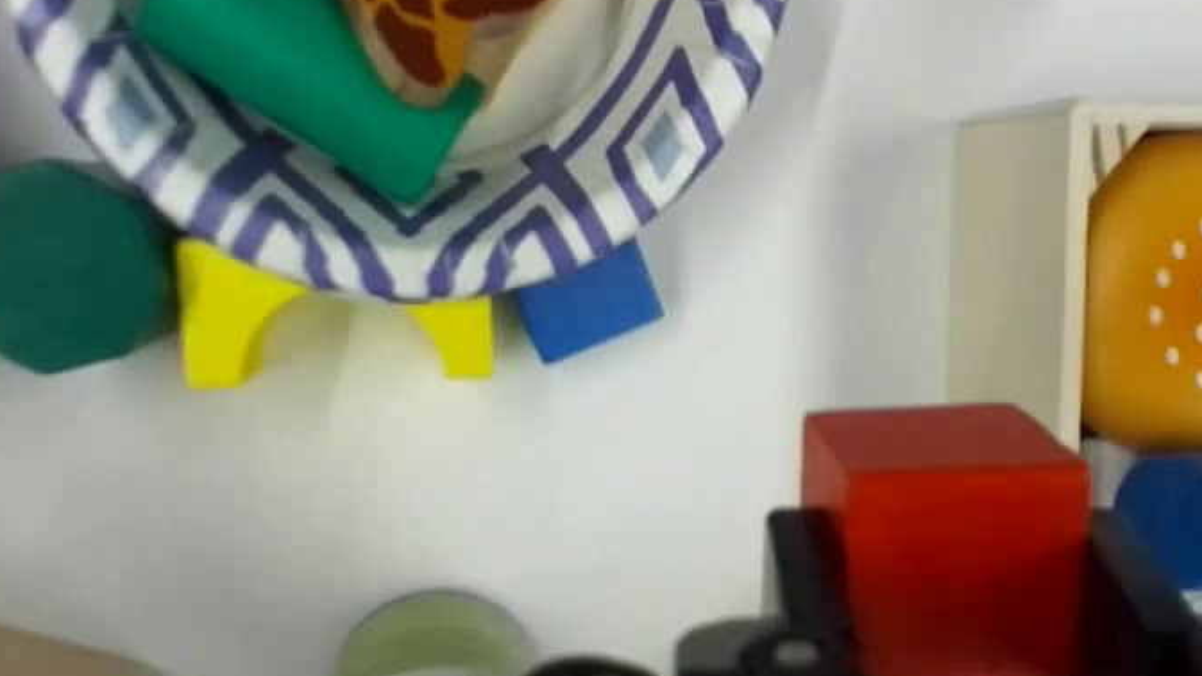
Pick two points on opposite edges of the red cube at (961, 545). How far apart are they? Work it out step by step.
True size ~ 3.0 cm
Edge pixels: (842, 553), (1087, 538)
Size in pixels = sqrt((1087 - 842)**2 + (553 - 538)**2) = 245 px
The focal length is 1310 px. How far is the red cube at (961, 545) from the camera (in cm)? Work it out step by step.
Depth = focal length * true size / size in pixels = 1310 * 3.0 / 245 = 16.0 cm
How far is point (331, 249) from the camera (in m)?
0.256
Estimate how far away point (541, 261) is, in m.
0.265
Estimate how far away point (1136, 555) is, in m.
0.151
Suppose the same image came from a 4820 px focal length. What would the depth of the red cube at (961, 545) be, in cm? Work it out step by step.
Depth = focal length * true size / size in pixels = 4820 * 3.0 / 245 = 59.0 cm
